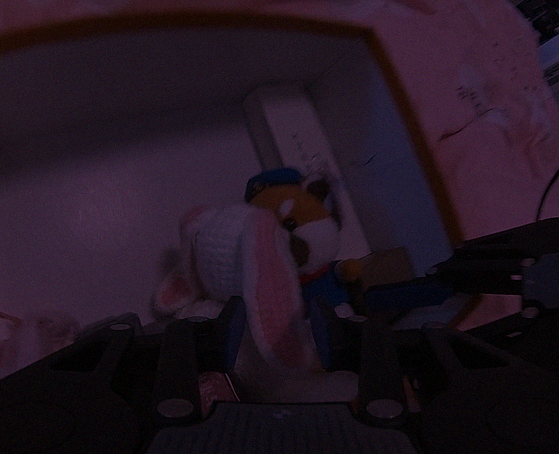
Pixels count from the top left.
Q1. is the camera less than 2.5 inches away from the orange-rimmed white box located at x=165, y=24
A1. No.

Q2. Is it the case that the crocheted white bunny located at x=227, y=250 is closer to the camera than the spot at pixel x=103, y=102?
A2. Yes.

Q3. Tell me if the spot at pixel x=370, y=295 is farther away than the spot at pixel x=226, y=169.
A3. No.

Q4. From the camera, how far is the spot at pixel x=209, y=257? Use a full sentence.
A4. Measured from the camera, the spot at pixel x=209, y=257 is 6.5 inches away.

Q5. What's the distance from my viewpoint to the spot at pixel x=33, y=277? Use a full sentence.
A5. The camera sees the spot at pixel x=33, y=277 at a depth of 7.2 inches.

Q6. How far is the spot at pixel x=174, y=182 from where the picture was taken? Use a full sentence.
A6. The z-distance from the camera to the spot at pixel x=174, y=182 is 9.7 inches.

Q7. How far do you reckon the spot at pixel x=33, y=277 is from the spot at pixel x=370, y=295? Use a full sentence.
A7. Between the spot at pixel x=33, y=277 and the spot at pixel x=370, y=295, the distance is 8.4 inches.

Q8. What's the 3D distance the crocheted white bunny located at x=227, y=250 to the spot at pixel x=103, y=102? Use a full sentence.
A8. The distance from the crocheted white bunny located at x=227, y=250 to the spot at pixel x=103, y=102 is 5.3 inches.

